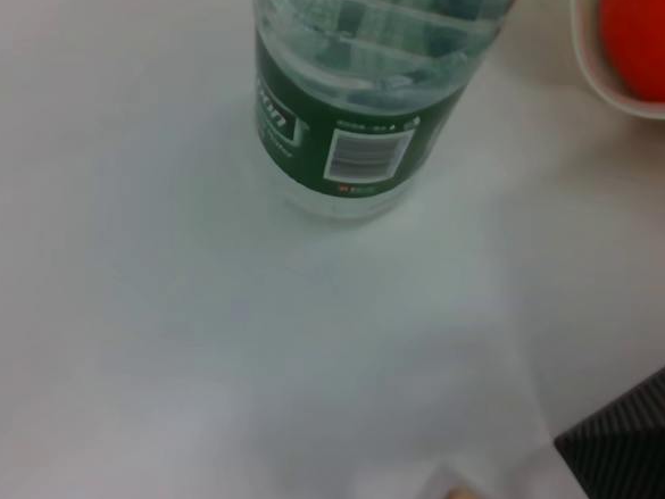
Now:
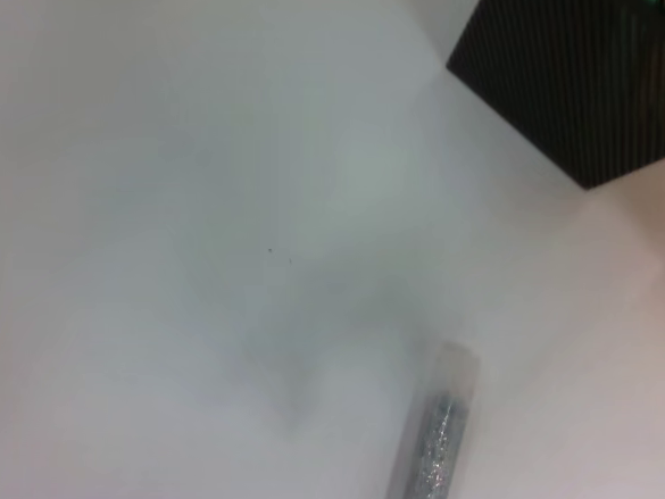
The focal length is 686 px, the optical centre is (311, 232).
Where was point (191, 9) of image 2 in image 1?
[293, 264]
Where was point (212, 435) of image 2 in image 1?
out of view
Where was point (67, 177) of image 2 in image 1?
[85, 413]
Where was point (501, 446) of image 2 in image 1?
out of view
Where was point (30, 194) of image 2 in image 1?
[34, 420]
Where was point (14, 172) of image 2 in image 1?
[26, 386]
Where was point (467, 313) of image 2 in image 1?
out of view
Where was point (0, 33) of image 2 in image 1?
[77, 221]
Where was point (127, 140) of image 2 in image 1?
[172, 390]
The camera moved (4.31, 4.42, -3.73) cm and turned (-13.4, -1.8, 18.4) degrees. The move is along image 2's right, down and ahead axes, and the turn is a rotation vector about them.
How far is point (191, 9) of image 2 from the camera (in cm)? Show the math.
Same point in image 1: (293, 264)
Lens distortion: small
Without the rotation = (293, 264) rotated by (13.4, 1.8, -18.4) degrees = (299, 105)
Parallax in x = 299 − 191 = 108 px
Pixels from centre = 299 − 311 = -12 px
Depth = (focal length × move right − pixels from centre × move ahead) ÷ parallax = (686 × 4.31 − (-12) × (-3.73)) ÷ 108 = (2956.66 − 44.76) ÷ 108 = 2911.9 ÷ 108 = 27.0 cm
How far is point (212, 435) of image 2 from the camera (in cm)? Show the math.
Same point in image 1: out of view, so can't triangulate
Estimated depth ≈ 25.1 cm
